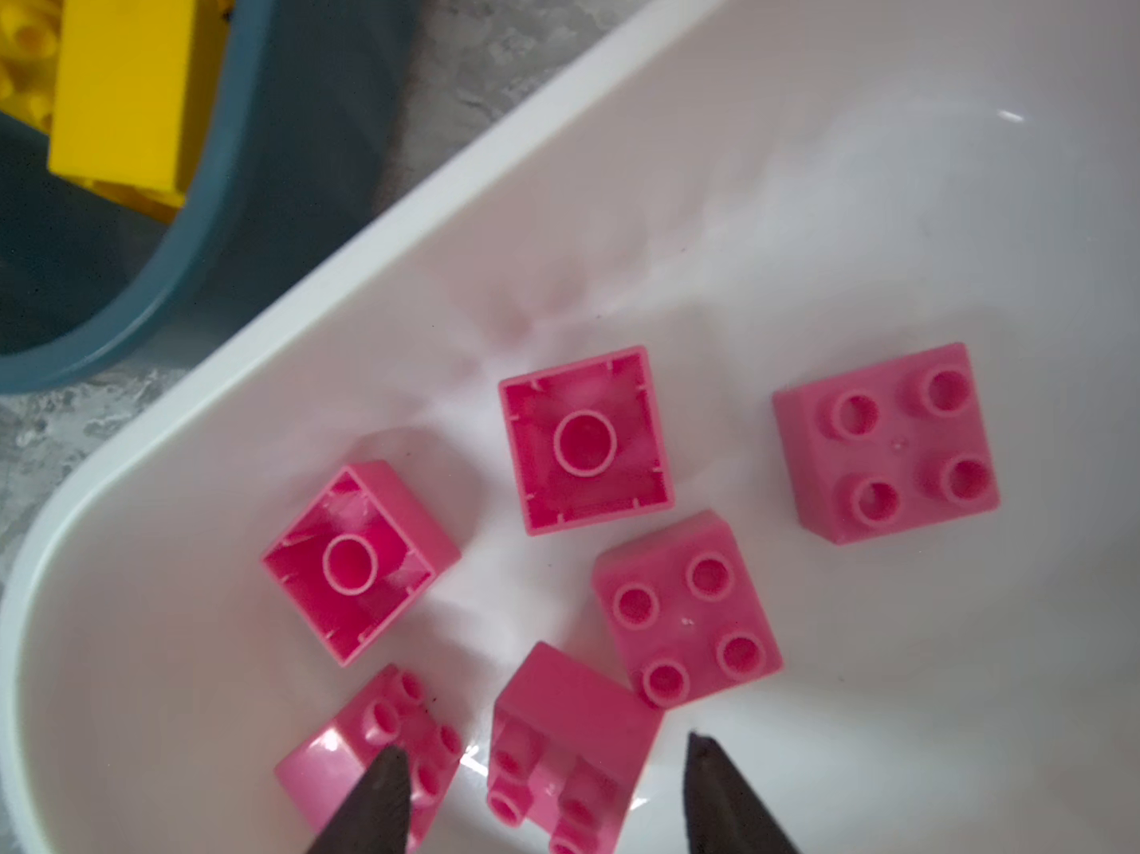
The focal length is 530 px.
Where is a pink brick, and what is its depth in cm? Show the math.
Pixel: (886, 446)
Edges: (867, 367), (906, 529)
Size in pixels = √((906 − 867)² + (529 − 367)²) = 167 px
Actual size ≈ 3.1 cm
Depth = focal length × actual size / size in pixels = 530 × 3.1 / 167 = 9.8 cm
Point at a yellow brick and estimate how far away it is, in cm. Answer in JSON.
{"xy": [142, 51], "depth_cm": 11.4}
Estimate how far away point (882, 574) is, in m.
0.13
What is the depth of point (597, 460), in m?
0.12
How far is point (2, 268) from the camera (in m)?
0.15
